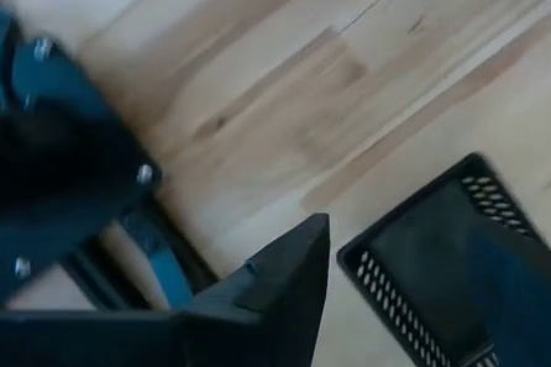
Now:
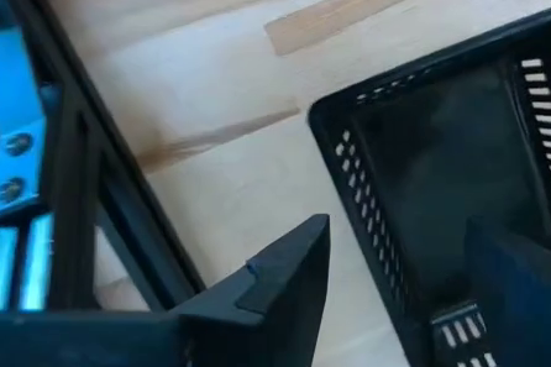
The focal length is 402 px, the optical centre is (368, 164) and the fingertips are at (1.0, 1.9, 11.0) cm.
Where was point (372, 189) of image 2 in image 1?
[391, 283]
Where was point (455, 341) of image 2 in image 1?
out of view
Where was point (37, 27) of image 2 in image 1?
[174, 241]
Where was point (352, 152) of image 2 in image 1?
[371, 266]
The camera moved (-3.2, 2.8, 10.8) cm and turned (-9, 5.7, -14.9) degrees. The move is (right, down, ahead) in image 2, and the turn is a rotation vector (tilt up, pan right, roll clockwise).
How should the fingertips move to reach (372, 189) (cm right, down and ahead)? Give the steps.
Same point in image 1: (391, 283)
Lens distortion: small
Corrected for the turn = (391, 283) rotated by (9, -5.7, 14.9) degrees = (329, 214)
Parallax in x = 329 - 372 = -43 px
Pixels from centre = 329 - 368 = -39 px
Depth = (focal length × move right - pixels from centre × move ahead) / parallax = (402 × (-3.2) - (-39) × 10.8) / (-43) = (-1286.4 - (-421.2)) / (-43) = -865.2 / (-43) = 20.1 cm
Right of the camera = (x - centre x) × depth / focal length = (372 - 368) × 20.1 / 402 = 0.2 cm
Down from the camera = (y - centre y) × depth / focal length = (189 - 164) × 20.1 / 402 = 1.3 cm
Offset = (right, down, depth) - fingertips = (0.2, 1.3, 20.1) - (1.0, 1.9, 11.0) = (-0.8, -0.6, 9.1) cm
Between the fingers? no
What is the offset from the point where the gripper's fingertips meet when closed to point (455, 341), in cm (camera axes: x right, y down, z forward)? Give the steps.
Same point in image 1: out of view, so can't triangulate
Depth by eye ≈ 22.2 cm
Right of the camera = (x - centre x) × depth / focal length = (455 - 368) × 22.2 / 402 = 4.8 cm
Down from the camera = (y - centre y) × depth / focal length = (341 - 164) × 22.2 / 402 = 9.8 cm
Offset = (right, down, depth) - fingertips = (4.8, 9.8, 22.2) - (1.0, 1.9, 11.0) = (3.8, 7.9, 11.2) cm
Between the fingers? no
